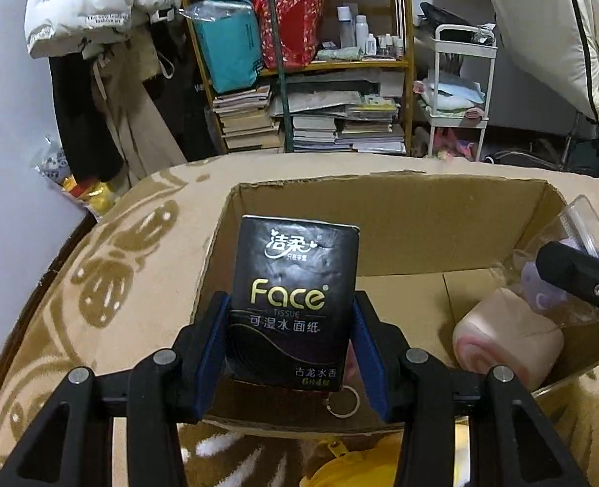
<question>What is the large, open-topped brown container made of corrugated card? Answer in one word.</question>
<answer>Box</answer>
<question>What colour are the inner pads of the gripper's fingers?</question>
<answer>Dark blue</answer>
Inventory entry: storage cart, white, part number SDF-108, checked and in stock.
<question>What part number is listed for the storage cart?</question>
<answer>The storage cart's part number is SDF-108.</answer>
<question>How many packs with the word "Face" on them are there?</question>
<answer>There is one pack with the word "Face" on it.</answer>
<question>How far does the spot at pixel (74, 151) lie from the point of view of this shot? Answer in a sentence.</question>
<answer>In this image, the depth of the spot at pixel (74, 151) is roughly 73.2 centimetres.</answer>
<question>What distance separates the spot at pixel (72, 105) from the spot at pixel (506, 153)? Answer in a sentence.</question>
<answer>distance from the spot at pixel (72, 105) to the spot at pixel (506, 153) is roughly 162.0 centimetres</answer>
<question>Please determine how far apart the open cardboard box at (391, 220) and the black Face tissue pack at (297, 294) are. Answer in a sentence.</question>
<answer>A straight line from the open cardboard box at (391, 220) to the black Face tissue pack at (297, 294) would be 12.9 centimetres long.</answer>
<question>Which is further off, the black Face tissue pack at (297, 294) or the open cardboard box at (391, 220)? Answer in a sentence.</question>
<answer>Comparing how far the black Face tissue pack at (297, 294) and the open cardboard box at (391, 220) are from the camera, the farther is the open cardboard box.</answer>
